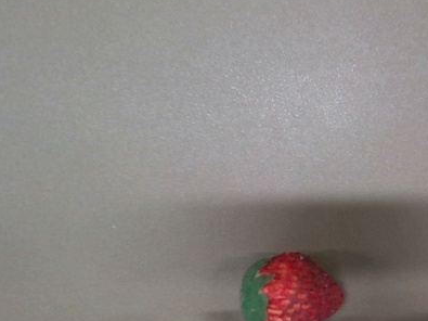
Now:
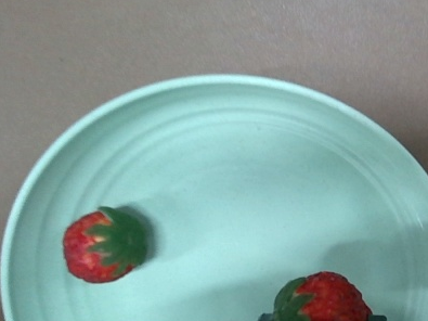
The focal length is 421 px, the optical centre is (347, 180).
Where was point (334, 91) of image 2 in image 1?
out of view
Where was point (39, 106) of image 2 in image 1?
out of view
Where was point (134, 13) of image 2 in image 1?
out of view
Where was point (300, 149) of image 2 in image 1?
out of view
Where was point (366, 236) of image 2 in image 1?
out of view
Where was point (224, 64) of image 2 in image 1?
out of view
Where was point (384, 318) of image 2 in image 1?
on the gripper
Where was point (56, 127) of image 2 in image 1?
out of view
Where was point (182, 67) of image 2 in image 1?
out of view
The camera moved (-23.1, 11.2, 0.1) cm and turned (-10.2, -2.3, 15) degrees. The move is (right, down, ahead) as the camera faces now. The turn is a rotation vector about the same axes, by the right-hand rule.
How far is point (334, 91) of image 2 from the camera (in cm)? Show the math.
In image 1: out of view, so can't triangulate
Depth by eye: about 18.7 cm
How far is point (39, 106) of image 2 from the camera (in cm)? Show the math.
In image 1: out of view, so can't triangulate
Depth by eye: about 18.6 cm
